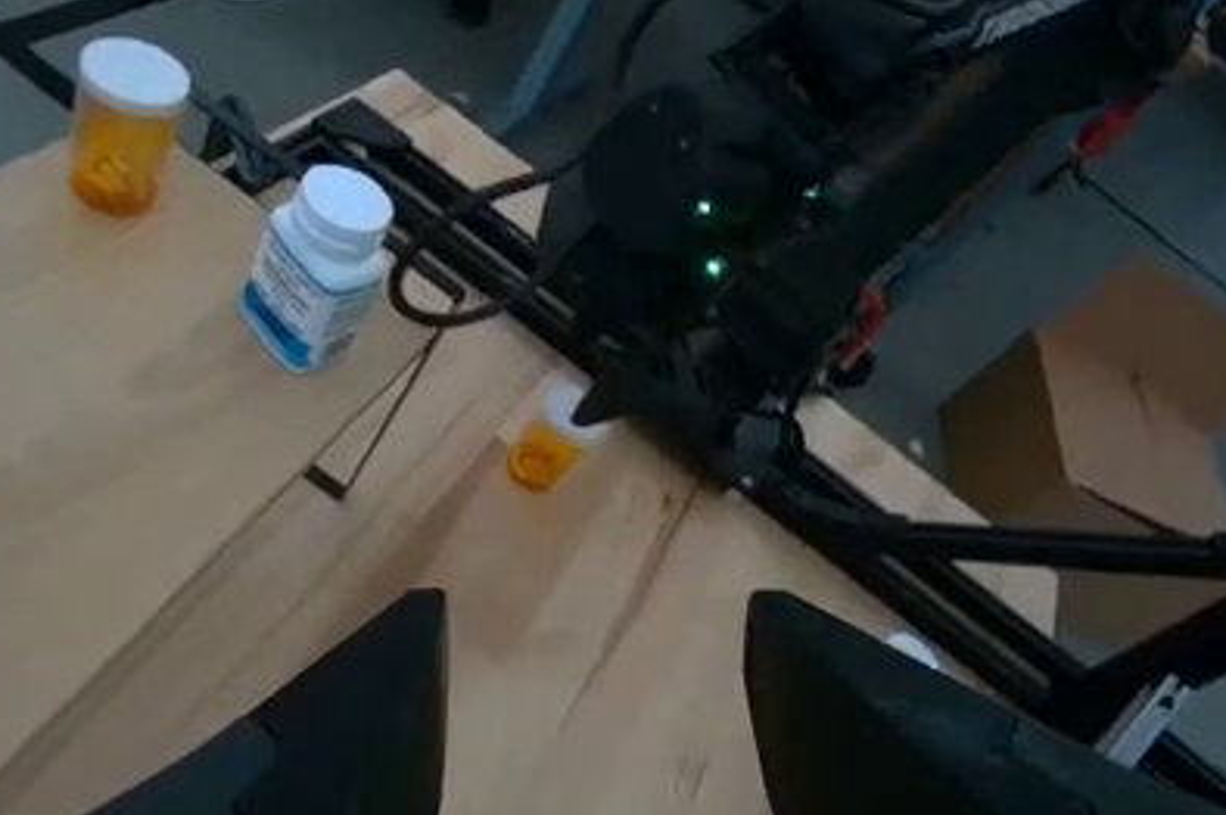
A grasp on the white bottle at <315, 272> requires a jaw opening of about 0.053 m.
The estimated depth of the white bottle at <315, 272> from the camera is 0.414 m.
